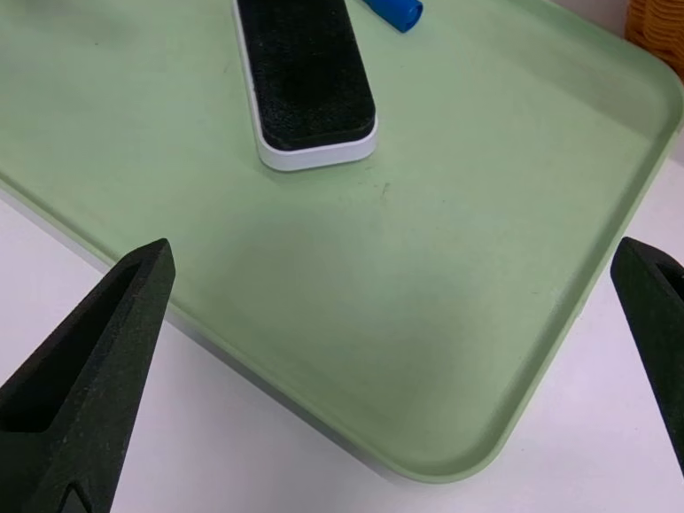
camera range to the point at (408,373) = 10.1 inches.
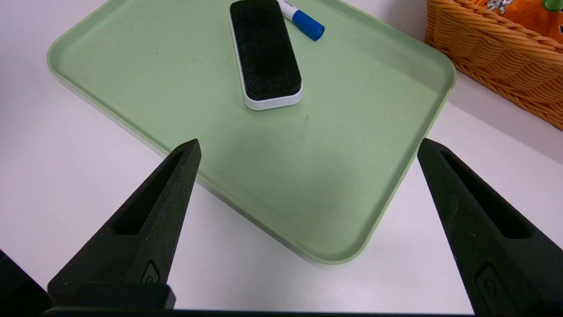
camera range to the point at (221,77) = 12.2 inches.
